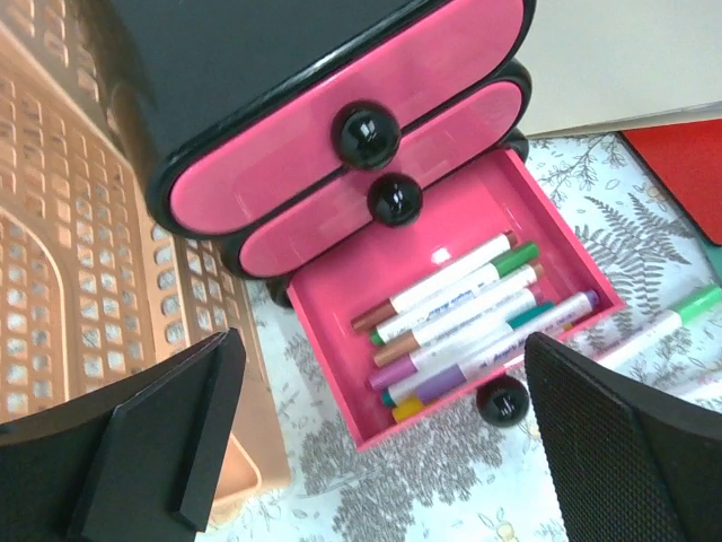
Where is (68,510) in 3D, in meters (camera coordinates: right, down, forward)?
(-0.042, 0.034, 0.071)

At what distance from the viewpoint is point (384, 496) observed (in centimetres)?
29.9

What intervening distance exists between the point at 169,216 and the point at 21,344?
9.38 inches

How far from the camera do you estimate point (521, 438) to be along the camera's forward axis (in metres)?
0.29

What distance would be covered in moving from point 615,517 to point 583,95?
325 millimetres

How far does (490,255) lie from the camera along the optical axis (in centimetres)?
31.1

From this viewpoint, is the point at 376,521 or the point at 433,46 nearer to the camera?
the point at 433,46

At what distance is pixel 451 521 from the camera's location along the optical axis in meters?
0.28

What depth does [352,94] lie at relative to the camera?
0.671ft

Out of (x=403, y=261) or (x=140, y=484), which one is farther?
(x=403, y=261)

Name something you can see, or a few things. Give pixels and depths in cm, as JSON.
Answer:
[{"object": "open drawer", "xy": [415, 250], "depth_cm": 33.7}]

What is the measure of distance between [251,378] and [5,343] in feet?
0.60

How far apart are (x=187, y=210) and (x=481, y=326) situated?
0.18 m

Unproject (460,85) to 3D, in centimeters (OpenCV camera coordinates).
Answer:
(4.8, -8.9, 23.1)

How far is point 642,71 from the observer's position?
0.32 meters

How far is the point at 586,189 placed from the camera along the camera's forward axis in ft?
1.09

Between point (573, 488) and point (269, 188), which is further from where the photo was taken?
point (269, 188)

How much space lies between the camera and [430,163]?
271mm
